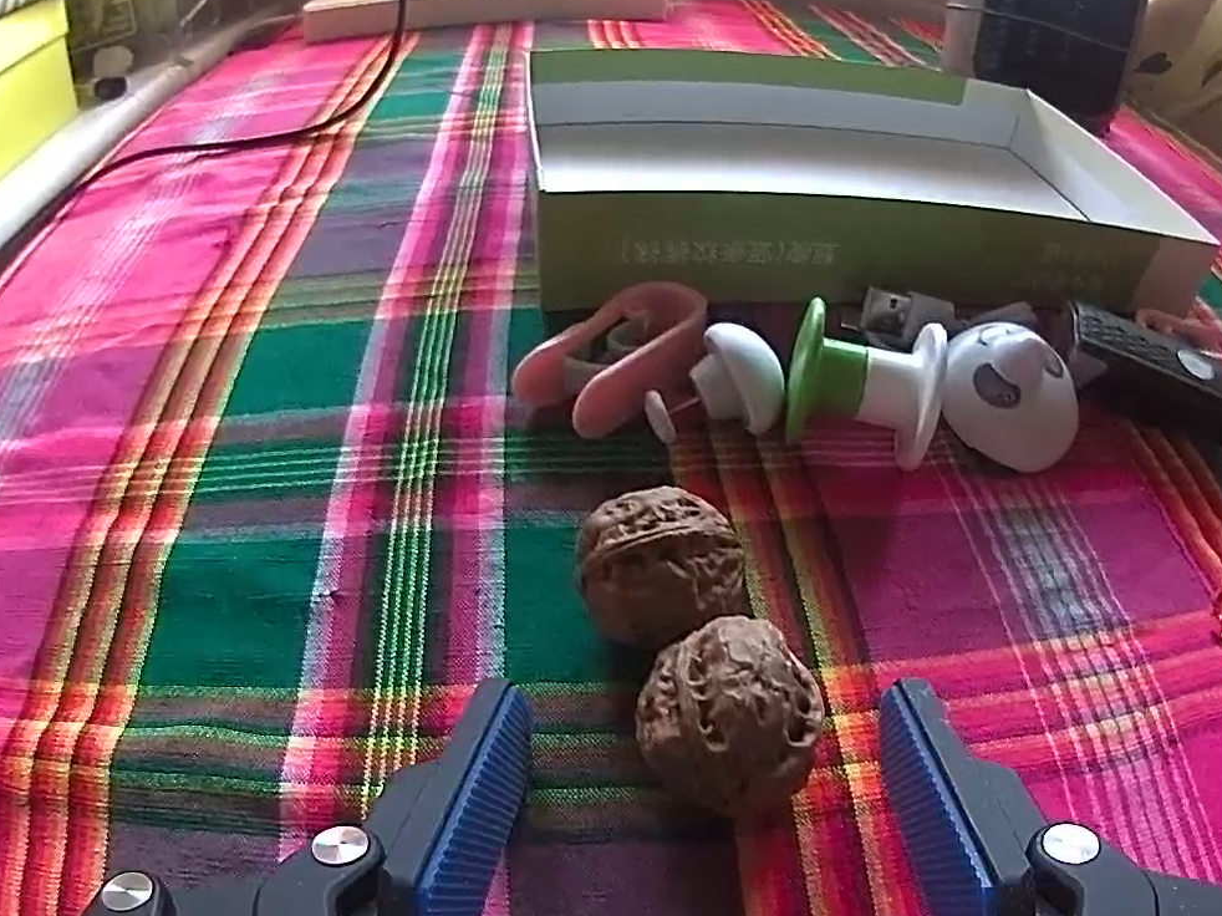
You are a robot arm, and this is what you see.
Query: What's the physical length of the pink clip, in millimetres? Answer in JSON.
Result: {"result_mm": 43}
Query: Tell me how far into the scene the green box at <622, 143> sits, measured from the camera. Measure in millimetres. Answer in JSON.
Result: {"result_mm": 279}
